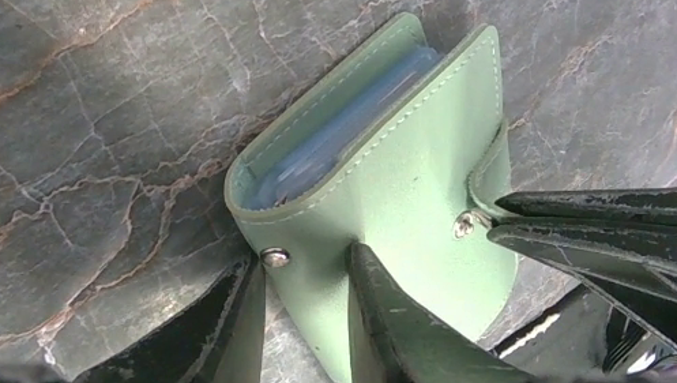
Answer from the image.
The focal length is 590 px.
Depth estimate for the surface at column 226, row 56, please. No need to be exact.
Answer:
12 cm
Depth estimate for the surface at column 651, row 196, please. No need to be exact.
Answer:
14 cm
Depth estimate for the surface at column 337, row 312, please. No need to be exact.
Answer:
16 cm
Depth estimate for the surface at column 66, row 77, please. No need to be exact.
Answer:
11 cm
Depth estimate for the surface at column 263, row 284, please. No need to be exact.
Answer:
14 cm
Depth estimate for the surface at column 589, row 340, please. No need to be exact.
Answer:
32 cm
